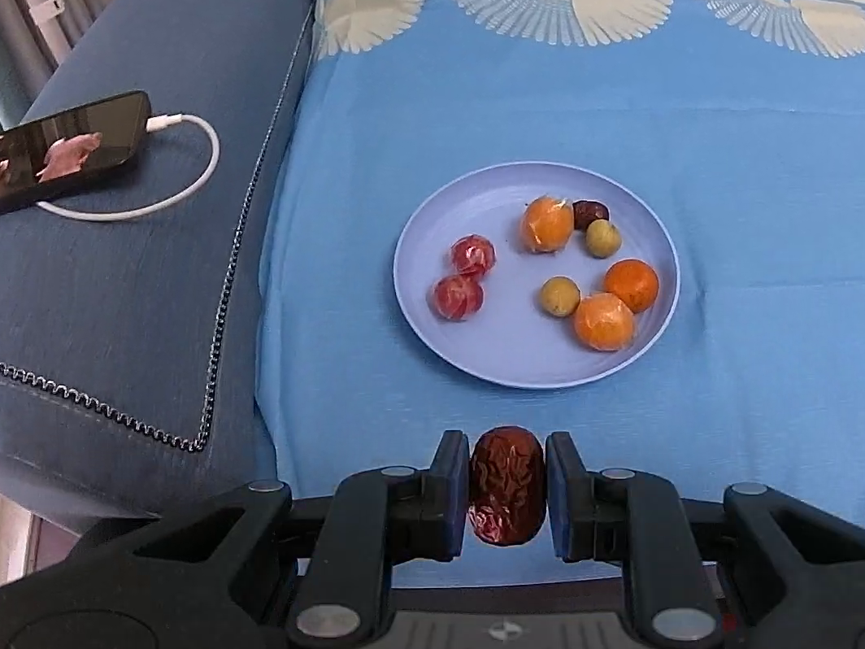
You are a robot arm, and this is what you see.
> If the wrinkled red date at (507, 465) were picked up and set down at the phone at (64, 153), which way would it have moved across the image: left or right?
Left.
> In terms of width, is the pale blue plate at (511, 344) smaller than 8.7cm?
No.
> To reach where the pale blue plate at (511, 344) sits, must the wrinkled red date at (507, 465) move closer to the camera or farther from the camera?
Farther.
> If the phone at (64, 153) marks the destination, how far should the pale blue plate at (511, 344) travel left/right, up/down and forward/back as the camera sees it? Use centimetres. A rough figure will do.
26cm left, 12cm up, 12cm back.
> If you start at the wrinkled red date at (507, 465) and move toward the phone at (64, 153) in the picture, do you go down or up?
Up.
